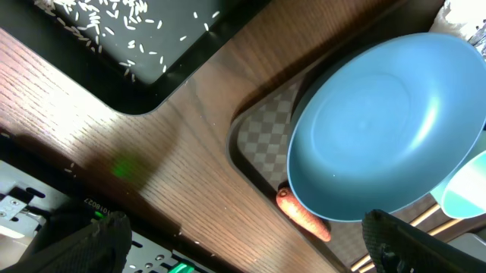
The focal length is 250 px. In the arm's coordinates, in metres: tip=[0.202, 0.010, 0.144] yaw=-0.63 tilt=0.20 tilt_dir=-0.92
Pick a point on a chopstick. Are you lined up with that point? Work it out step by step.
Chopstick: at (421, 217)
Going straight down, the gripper lands at: (211, 91)
Gap right in the image ≈ 0.312 m
Gap up in the image ≈ -0.218 m
Image right, in the arm's axes = (cos(yaw), sin(yaw)) = (cos(-0.63), sin(-0.63)) = (0.808, -0.589)
Image up, in the arm's axes = (-sin(yaw), cos(yaw)) = (0.589, 0.808)
Move = gap right * image right + gap up * image up = 0.312 * (0.808, -0.589) + (-0.218) * (0.589, 0.808) = (0.124, -0.360) m
Target = tip + move = (0.202, 0.010) + (0.124, -0.360) = (0.326, -0.350) m
Distance to move = sqrt(0.124^2 + (-0.360)^2) = 0.381 m
Lined up (within 0.02 m)? 0.381 >= 0.02, so no
